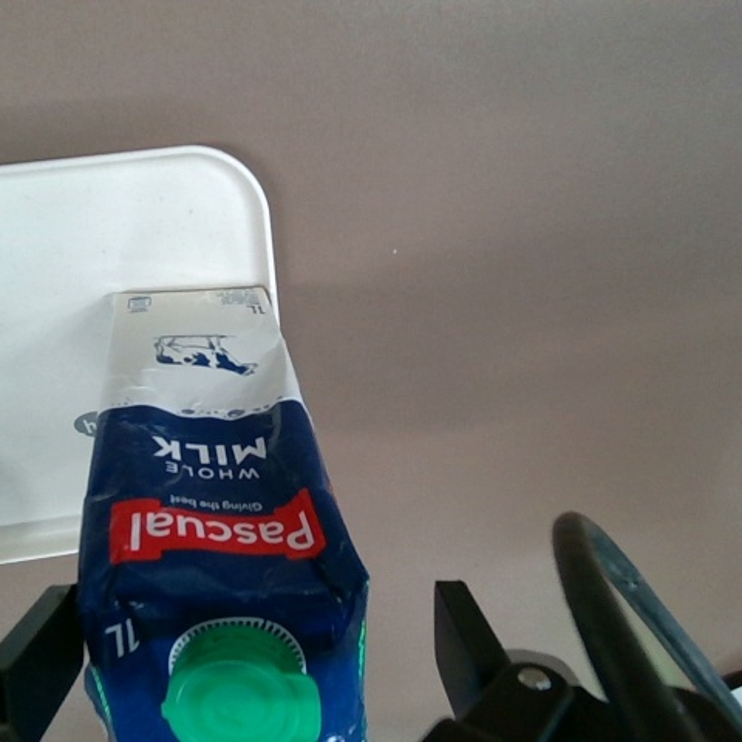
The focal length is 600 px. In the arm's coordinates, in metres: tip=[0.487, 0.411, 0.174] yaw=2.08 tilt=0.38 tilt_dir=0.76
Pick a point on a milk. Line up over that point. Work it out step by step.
Milk: at (218, 527)
Going straight down, the gripper lands at: (257, 591)
Gap right in the picture ≈ -0.009 m
Gap up in the picture ≈ 0.025 m
Picture right, in the arm's axes = (cos(yaw), sin(yaw)) = (cos(2.08), sin(2.08)) = (-0.487, 0.873)
Picture up, in the arm's axes = (-sin(yaw), cos(yaw)) = (-0.873, -0.487)
Move = gap right × picture right + gap up × picture up = -0.009 × (-0.487, 0.873) + 0.025 × (-0.873, -0.487) = (-0.017, -0.020) m
Goal = tip + move = (0.487, 0.411) + (-0.017, -0.020) = (0.470, 0.391) m
Length of the move = √((-0.017)² + (-0.020)²) = 0.026 m
Lined up before moving (within 0.02 m)? 0.026 ≥ 0.02, so no
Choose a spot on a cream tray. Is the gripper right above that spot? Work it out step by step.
Cream tray: at (2, 309)
Going straight down, the gripper lands at: (257, 591)
Gap right in the picture ≈ -0.116 m
Gap up in the picture ≈ 0.022 m
Picture right, in the arm's axes = (cos(yaw), sin(yaw)) = (cos(2.08), sin(2.08)) = (-0.487, 0.873)
Picture up, in the arm's axes = (-sin(yaw), cos(yaw)) = (-0.873, -0.487)
Move = gap right × picture right + gap up × picture up = -0.116 × (-0.487, 0.873) + 0.022 × (-0.873, -0.487) = (0.037, -0.112) m
Goal = tip + move = (0.487, 0.411) + (0.037, -0.112) = (0.524, 0.299) m
Length of the move = √(0.037² + (-0.112)²) = 0.118 m
Lined up (within 0.02 m)? 0.118 ≥ 0.02, so no
